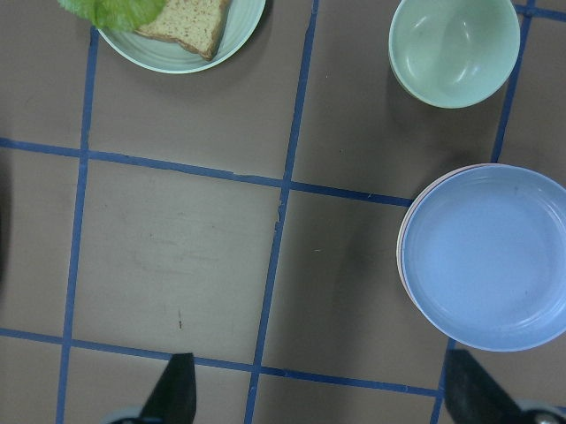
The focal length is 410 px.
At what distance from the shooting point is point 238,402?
1.743ft

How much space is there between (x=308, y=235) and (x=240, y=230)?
82 mm

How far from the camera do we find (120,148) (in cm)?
48.6

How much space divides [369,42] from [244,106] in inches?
6.35

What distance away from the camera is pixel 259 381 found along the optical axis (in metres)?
0.527

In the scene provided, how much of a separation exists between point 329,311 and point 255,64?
0.313m

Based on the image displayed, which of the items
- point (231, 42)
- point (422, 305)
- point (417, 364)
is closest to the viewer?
point (231, 42)

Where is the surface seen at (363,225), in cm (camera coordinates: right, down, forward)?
(9.4, 1.8, 50.1)

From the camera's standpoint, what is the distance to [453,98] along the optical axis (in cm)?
45.7

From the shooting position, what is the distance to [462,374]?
0.132m

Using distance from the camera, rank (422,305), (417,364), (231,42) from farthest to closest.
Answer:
(417,364)
(422,305)
(231,42)

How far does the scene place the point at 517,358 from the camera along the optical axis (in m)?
0.529

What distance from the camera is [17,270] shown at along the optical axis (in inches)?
19.87

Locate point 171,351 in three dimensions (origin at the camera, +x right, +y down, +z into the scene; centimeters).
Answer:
(-14.7, 17.8, 52.1)

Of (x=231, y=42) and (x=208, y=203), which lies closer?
(x=231, y=42)

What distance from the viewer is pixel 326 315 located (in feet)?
1.693

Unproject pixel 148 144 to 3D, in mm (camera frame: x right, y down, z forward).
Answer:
(-164, -79, 485)

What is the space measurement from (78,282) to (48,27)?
0.302 metres

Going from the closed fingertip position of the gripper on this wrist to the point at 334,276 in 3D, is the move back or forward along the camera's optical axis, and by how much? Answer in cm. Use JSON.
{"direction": "forward", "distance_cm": 34.9}

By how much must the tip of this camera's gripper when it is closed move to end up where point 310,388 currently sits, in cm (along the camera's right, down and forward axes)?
(1.9, 17.1, 36.9)

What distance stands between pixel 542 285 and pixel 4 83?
68.1cm

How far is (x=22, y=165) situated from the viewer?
487 mm

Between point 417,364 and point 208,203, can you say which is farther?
point 417,364

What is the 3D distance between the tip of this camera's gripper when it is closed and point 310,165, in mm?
348

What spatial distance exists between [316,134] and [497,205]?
0.768ft

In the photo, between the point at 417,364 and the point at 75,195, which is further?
the point at 417,364

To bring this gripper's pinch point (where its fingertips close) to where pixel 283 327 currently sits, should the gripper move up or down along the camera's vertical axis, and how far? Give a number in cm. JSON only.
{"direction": "down", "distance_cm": 8.9}
